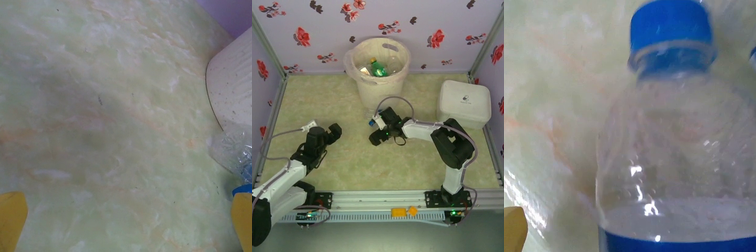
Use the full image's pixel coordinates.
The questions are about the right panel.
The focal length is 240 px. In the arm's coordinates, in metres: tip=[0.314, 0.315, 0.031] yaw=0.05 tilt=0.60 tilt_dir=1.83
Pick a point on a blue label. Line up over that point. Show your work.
Blue label: pixel (692, 251)
Spot straight below the gripper: (637, 215)
Offset right in the image ≈ 0.019 m
Offset up in the image ≈ 0.000 m
Image right, in the arm's axes = (cos(yaw), sin(yaw)) = (cos(0.05), sin(0.05)) = (0.999, 0.050)
Image up, in the arm's axes = (-sin(yaw), cos(yaw)) = (-0.050, 0.999)
Move = offset right × image right + offset up × image up = 0.019 × (0.999, 0.050) + 0.000 × (-0.050, 0.999) = (0.019, 0.001) m
New position = tip + move = (0.314, 0.315) + (0.019, 0.001) = (0.333, 0.316) m
Distance to move = √(0.019² + 0.001²) = 0.019 m
Lined up before the move (within 0.02 m)? 0.019 < 0.02, so yes
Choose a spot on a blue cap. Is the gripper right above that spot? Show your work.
Blue cap: pixel (670, 21)
Spot straight below the gripper: (637, 215)
Offset right in the image ≈ 0.016 m
Offset up in the image ≈ 0.068 m
Image right, in the arm's axes = (cos(yaw), sin(yaw)) = (cos(0.05), sin(0.05)) = (0.999, 0.050)
Image up, in the arm's axes = (-sin(yaw), cos(yaw)) = (-0.050, 0.999)
Move = offset right × image right + offset up × image up = 0.016 × (0.999, 0.050) + 0.068 × (-0.050, 0.999) = (0.013, 0.069) m
New position = tip + move = (0.314, 0.315) + (0.013, 0.069) = (0.327, 0.384) m
Distance to move = √(0.013² + 0.069²) = 0.070 m
Lined up (within 0.02 m)? 0.070 ≥ 0.02, so no
